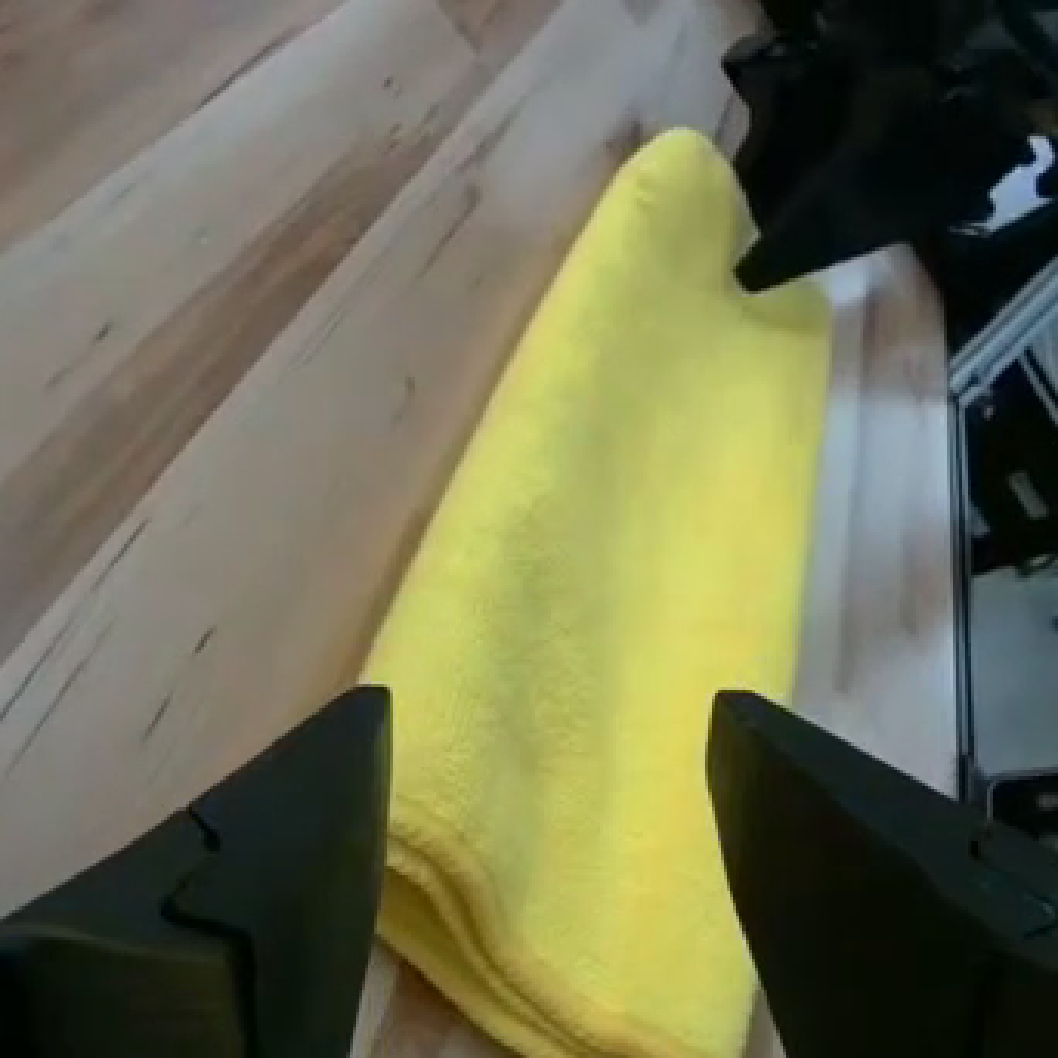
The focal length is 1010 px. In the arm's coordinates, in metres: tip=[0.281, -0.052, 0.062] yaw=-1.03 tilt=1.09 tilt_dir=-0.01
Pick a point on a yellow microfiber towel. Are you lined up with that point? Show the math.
Yellow microfiber towel: at (598, 601)
Where the gripper would land if it went straight down: (167, 865)
Offset right in the image ≈ 0.104 m
Offset up in the image ≈ 0.081 m
Image right, in the arm's axes = (cos(yaw), sin(yaw)) = (cos(-1.03), sin(-1.03)) = (0.515, -0.857)
Image up, in the arm's axes = (-sin(yaw), cos(yaw)) = (0.857, 0.515)
Move = offset right × image right + offset up × image up = 0.104 × (0.515, -0.857) + 0.081 × (0.857, 0.515) = (0.123, -0.047) m
Target = tip + move = (0.281, -0.052) + (0.123, -0.047) = (0.404, -0.099) m
Length of the move = √(0.123² + (-0.047)²) = 0.132 m
Lined up (within 0.02 m)? 0.132 ≥ 0.02, so no
